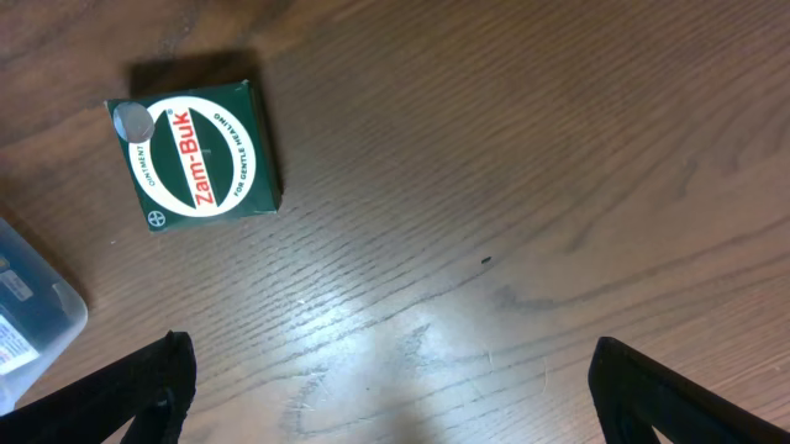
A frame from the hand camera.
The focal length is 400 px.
Input: How far ahead of your fingertips is the small box at (201, 167), counting only the way the gripper faces in m?
Output: 0.104 m
Input: The container at (42, 306) — left of the gripper or not?
Output: yes
Input: what depth is the container at (42, 306) at
In m, please.
Output: 0.203 m
